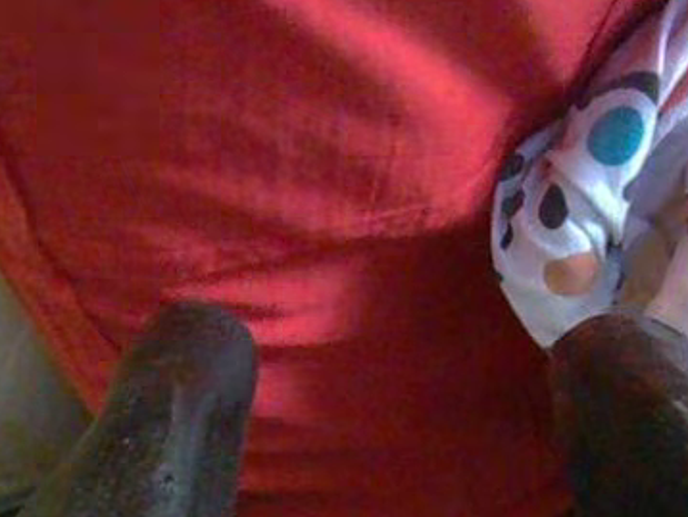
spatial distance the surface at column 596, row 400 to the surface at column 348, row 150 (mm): 194
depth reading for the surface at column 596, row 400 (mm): 87
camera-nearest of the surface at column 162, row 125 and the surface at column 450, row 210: surface at column 162, row 125
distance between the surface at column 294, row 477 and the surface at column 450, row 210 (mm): 208
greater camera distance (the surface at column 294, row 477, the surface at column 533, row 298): surface at column 294, row 477
